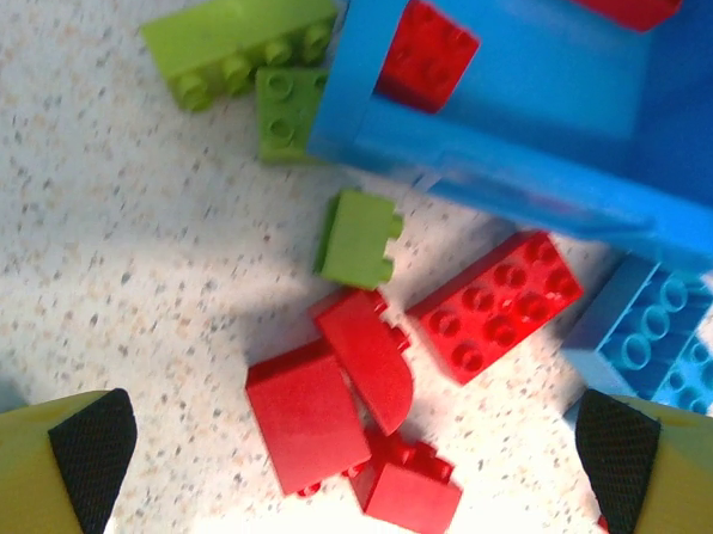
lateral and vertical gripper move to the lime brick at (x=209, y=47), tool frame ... Left: 4.8 centimeters, up: 6.2 centimeters.
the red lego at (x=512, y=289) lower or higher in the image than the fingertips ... Higher.
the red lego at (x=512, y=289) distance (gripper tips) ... 10.6 centimeters.
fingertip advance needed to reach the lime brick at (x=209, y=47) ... 9.6 centimeters.
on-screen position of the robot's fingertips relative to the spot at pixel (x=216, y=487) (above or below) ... Above.
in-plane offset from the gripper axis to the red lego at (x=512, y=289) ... Right: 6.0 centimeters, down: 2.3 centimeters.
